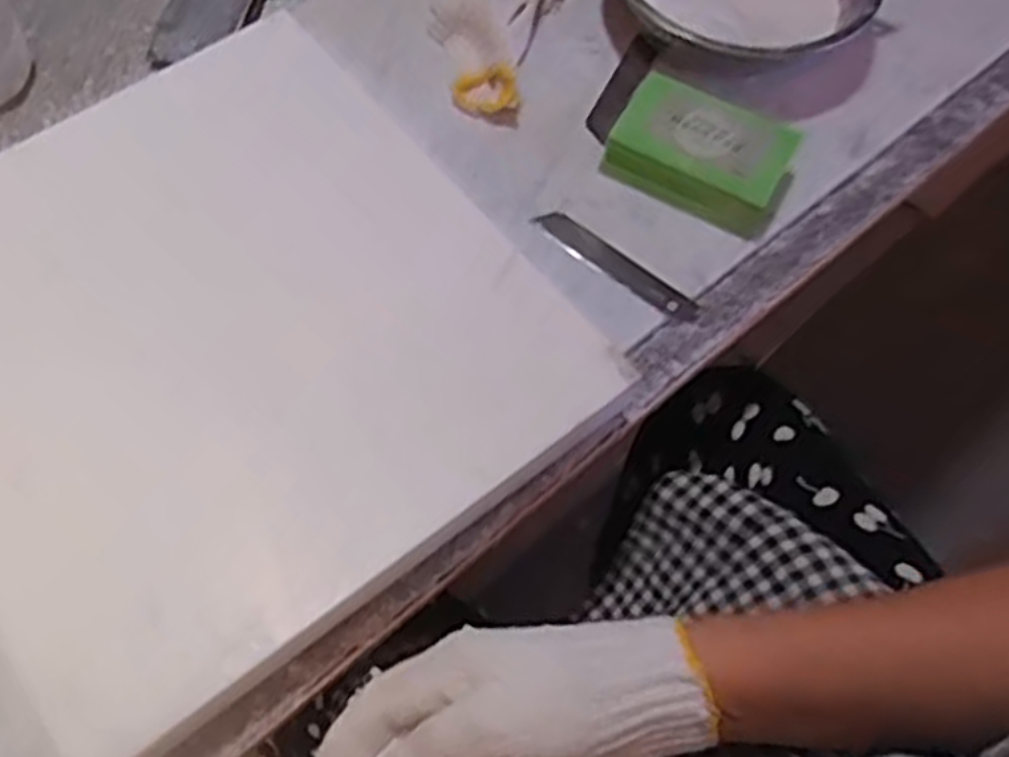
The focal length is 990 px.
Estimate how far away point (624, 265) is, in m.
0.548
